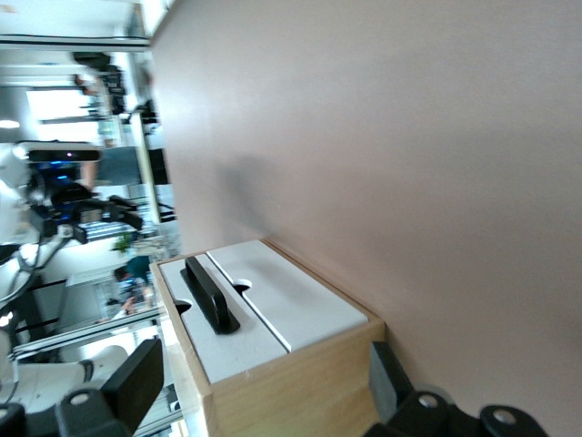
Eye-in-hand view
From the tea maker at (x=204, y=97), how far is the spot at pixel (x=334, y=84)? no tea maker in view
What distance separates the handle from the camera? about 39.8 cm
